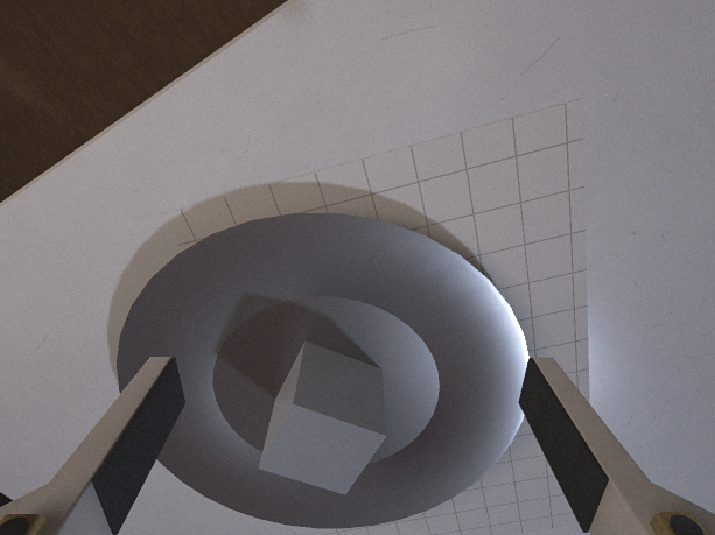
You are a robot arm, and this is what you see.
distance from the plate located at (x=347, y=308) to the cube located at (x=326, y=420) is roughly six centimetres
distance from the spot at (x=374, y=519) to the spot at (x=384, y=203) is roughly twenty-five centimetres
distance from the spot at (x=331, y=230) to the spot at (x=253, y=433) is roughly seventeen centimetres
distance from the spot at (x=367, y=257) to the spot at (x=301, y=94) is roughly nine centimetres
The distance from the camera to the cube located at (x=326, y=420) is twenty-one centimetres.
